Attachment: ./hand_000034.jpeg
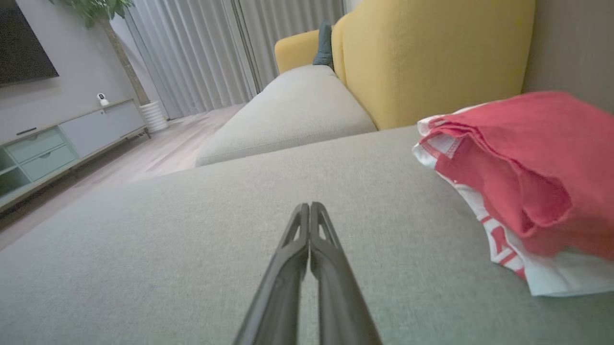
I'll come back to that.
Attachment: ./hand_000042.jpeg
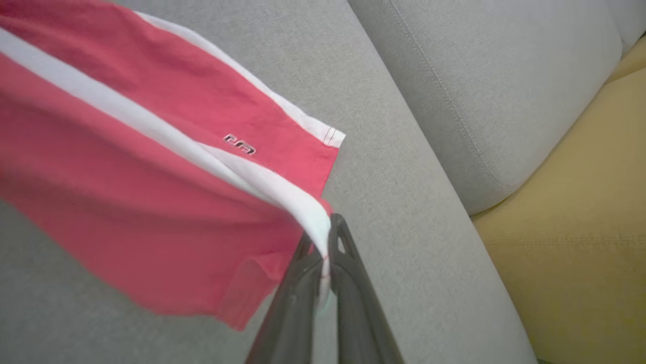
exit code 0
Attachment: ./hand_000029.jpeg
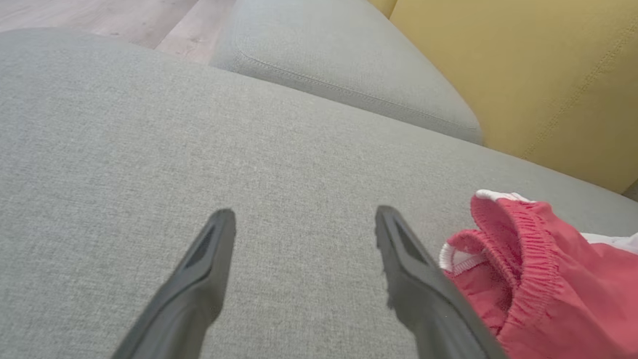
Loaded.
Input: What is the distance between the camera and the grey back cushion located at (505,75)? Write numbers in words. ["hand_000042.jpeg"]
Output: forty-six centimetres
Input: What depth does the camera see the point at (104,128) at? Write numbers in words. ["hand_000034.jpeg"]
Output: two hundred thirty centimetres
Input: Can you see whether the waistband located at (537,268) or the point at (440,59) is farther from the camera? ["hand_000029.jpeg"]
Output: the point at (440,59)
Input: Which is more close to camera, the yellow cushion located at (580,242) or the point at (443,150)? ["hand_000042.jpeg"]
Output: the yellow cushion located at (580,242)
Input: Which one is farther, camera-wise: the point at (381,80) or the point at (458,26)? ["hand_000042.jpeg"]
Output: the point at (458,26)
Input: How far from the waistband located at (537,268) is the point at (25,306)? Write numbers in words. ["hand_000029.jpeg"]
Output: twenty-six centimetres
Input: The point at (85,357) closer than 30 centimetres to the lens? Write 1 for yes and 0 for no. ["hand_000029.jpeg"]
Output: 1
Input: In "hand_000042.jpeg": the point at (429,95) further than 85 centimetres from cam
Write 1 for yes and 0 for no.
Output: 0
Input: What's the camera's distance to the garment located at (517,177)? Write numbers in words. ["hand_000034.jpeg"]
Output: thirteen centimetres
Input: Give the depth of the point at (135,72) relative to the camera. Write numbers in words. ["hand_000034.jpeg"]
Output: three hundred three centimetres
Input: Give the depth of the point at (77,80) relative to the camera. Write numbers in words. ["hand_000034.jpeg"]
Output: two hundred thirty-seven centimetres
